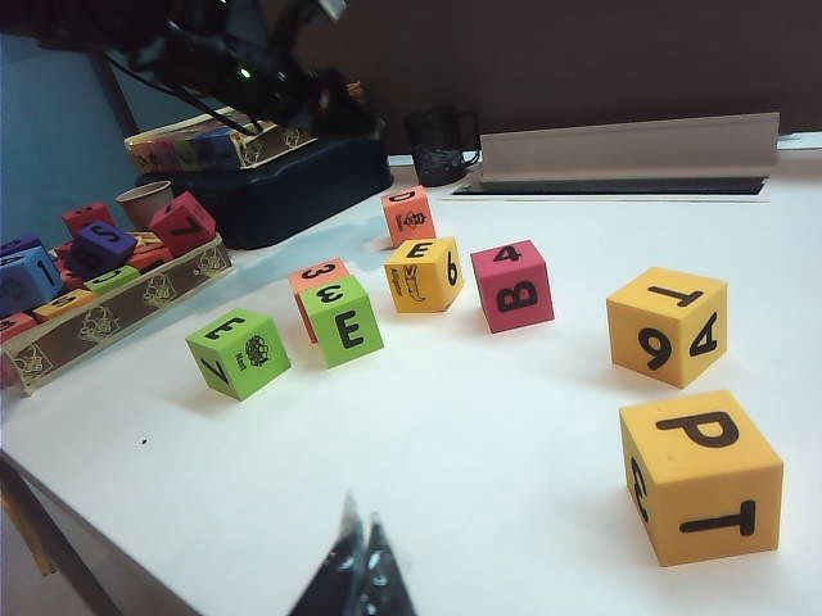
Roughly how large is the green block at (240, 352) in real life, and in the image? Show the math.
Real span ≈ 6.8 cm
Opposite edges: (203, 374), (276, 332)
Span in pixels = √((276 − 203)² + (374 − 332)²) = 84 px
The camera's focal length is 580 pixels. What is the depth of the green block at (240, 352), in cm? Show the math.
Distance from the camera = focal length × real span / span in pixels = 580 × 6.8 / 84 = 47.0 cm
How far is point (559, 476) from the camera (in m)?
0.316
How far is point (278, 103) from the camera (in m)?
0.537
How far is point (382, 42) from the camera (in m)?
0.895
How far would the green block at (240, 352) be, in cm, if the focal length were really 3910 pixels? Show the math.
Distance from the camera = focal length × real span / span in pixels = 3910 × 6.8 / 84 = 316.5 cm
